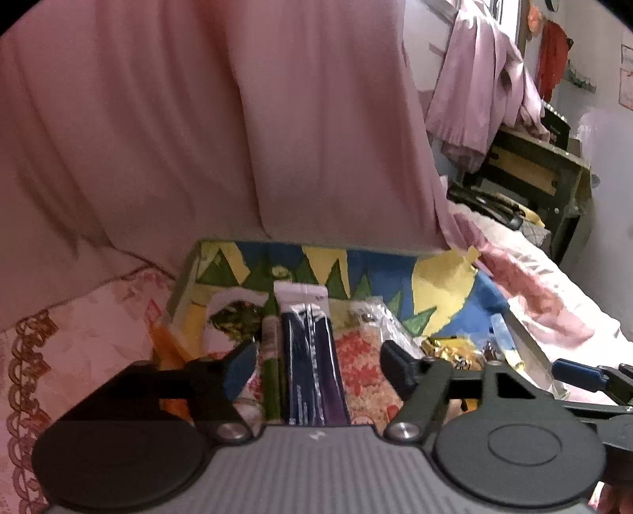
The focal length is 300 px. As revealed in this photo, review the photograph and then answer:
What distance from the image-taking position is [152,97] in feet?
0.842

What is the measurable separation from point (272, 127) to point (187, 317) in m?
0.245

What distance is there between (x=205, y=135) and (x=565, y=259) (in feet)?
6.562

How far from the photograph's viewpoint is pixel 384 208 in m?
0.460

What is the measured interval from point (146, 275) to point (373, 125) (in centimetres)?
36.6

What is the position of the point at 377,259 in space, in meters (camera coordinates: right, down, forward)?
(0.074, -0.020, 0.364)

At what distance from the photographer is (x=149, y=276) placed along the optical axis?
0.284 metres

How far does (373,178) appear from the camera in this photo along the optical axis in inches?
17.30

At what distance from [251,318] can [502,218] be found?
0.547 meters

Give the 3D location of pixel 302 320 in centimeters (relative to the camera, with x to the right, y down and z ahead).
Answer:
(-1.1, 3.3, 21.1)

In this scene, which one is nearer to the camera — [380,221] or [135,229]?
[135,229]

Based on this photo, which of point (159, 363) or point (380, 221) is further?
point (380, 221)

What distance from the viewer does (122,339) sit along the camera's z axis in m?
0.205

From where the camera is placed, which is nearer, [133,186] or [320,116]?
[133,186]

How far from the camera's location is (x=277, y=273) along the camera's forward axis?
1.076 feet

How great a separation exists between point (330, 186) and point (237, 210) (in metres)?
0.146

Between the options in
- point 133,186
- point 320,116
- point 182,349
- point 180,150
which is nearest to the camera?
point 182,349

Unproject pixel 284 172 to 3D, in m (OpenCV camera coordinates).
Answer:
(-0.047, -0.143, 0.387)

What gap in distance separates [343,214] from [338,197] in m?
0.030

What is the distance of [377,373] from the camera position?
191 millimetres

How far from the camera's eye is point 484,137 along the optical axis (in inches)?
23.40

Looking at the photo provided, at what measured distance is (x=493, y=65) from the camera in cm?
52.0

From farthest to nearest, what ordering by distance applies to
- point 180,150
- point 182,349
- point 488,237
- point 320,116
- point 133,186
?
1. point 488,237
2. point 320,116
3. point 180,150
4. point 133,186
5. point 182,349
